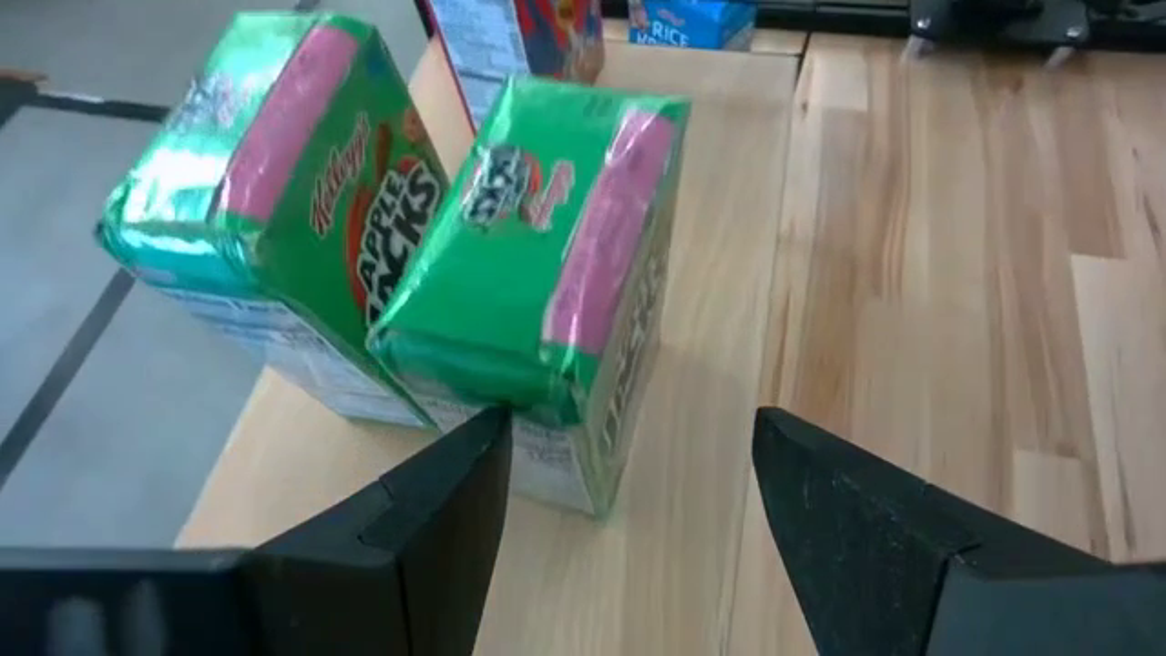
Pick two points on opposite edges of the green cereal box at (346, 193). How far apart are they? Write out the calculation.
Actual size ≈ 8.0 cm
Edges: (245, 343), (410, 100)
Apparent size = √((410 − 245)² + (343 − 100)²) = 294 px
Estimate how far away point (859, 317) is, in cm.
38.8
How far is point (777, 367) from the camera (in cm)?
37.8
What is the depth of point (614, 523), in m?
0.203
